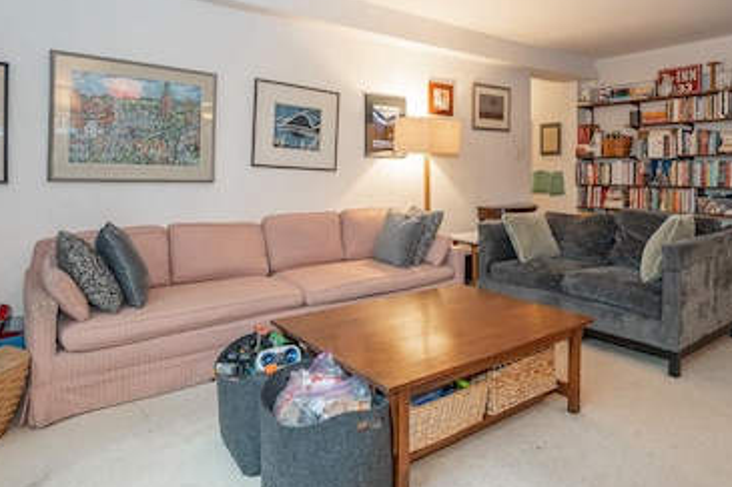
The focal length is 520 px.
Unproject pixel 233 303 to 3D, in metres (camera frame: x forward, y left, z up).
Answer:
(2.90, 0.64, -0.29)

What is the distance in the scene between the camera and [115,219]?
11.5ft

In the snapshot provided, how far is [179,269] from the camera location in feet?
11.0

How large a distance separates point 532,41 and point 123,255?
13.4 ft

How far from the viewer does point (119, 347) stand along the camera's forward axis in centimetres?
262

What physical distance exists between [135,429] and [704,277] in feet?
9.30

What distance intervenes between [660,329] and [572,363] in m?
0.74

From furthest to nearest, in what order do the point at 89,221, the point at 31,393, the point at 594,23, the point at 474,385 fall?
the point at 594,23, the point at 89,221, the point at 31,393, the point at 474,385

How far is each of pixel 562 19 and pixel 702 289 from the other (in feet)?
8.66

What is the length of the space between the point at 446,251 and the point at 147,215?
1.96 metres

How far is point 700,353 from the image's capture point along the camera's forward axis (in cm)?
281

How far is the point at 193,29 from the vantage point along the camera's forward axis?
3555 millimetres

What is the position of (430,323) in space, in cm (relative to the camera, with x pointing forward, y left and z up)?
(228, -30, -34)

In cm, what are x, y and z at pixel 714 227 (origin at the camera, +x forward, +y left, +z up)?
(303, -224, 10)

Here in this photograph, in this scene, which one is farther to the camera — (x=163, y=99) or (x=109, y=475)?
(x=163, y=99)

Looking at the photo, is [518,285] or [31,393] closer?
[31,393]

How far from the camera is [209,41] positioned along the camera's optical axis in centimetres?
362

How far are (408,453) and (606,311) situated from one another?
1.67m

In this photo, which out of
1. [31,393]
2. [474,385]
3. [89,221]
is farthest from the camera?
[89,221]

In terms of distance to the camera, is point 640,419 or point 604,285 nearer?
point 640,419

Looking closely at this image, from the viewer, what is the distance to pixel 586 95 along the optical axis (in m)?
5.81

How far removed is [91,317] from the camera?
2620mm

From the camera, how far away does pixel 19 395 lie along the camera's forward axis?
8.08ft
